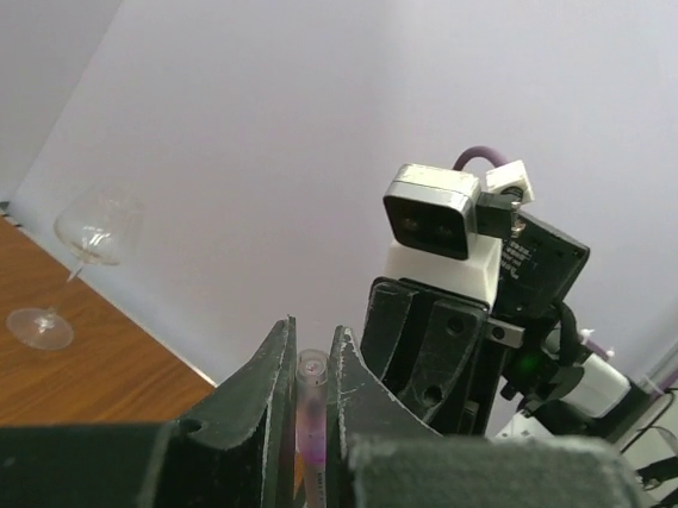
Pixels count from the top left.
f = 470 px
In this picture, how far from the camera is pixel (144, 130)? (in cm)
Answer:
79.1
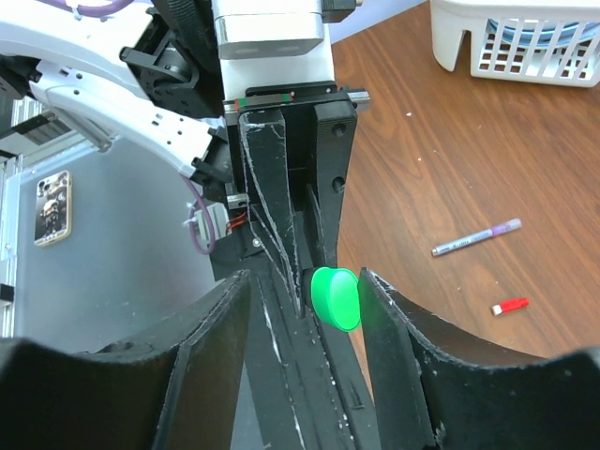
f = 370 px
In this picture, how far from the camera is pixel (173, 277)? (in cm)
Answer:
58.6
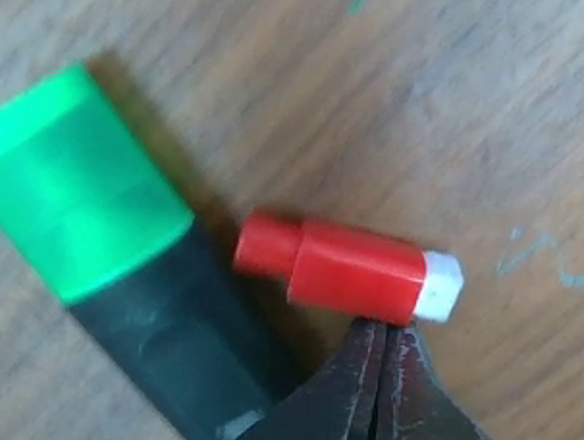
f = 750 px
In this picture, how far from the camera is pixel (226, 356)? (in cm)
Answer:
13.8
